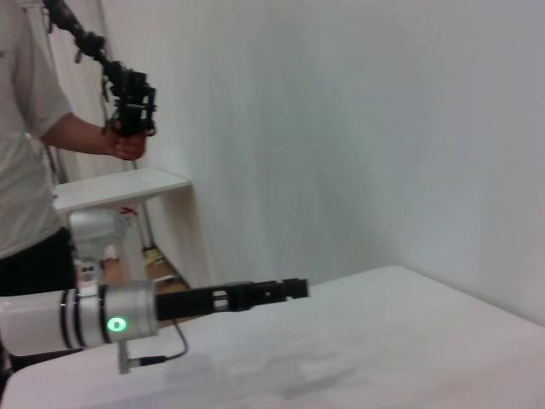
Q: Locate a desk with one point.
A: (383, 342)
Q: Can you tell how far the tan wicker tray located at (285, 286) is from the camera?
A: I can't see the tan wicker tray here.
